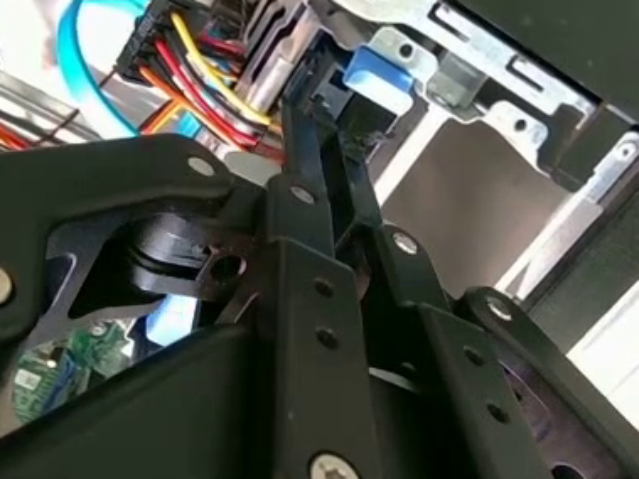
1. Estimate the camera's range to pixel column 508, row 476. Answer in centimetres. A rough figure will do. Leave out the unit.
8
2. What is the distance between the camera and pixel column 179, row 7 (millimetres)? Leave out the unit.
187
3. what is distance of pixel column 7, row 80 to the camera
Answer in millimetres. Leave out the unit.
300
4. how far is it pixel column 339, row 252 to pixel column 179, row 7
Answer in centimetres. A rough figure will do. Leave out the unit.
10
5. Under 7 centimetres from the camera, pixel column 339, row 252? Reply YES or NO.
NO
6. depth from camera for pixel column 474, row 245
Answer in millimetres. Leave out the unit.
226
